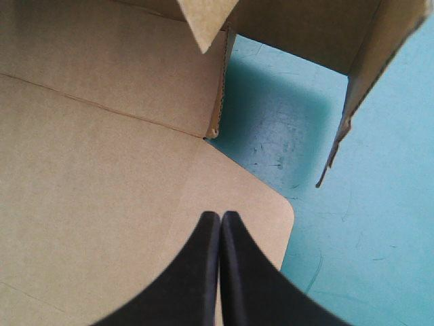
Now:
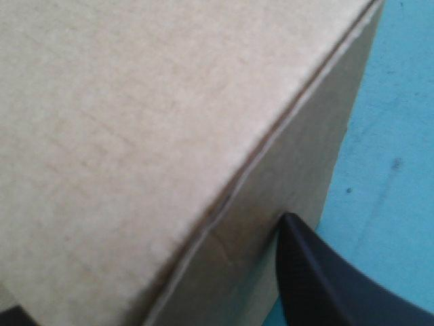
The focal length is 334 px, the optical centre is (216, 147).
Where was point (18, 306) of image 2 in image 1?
on the gripper
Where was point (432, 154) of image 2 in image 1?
out of view
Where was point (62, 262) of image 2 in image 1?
out of view
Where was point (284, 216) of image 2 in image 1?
on the gripper
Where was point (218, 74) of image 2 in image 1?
out of view
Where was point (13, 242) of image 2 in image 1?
out of view
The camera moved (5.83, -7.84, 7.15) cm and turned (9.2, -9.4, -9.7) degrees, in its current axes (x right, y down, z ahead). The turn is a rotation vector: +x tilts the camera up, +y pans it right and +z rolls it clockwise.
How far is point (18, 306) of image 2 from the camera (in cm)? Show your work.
Match in image 1: it moves with the camera, so can't triangulate
Depth ≈ 6.3 cm
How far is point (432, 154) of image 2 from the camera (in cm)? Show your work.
Match in image 1: out of view, so can't triangulate
Depth ≈ 23.8 cm
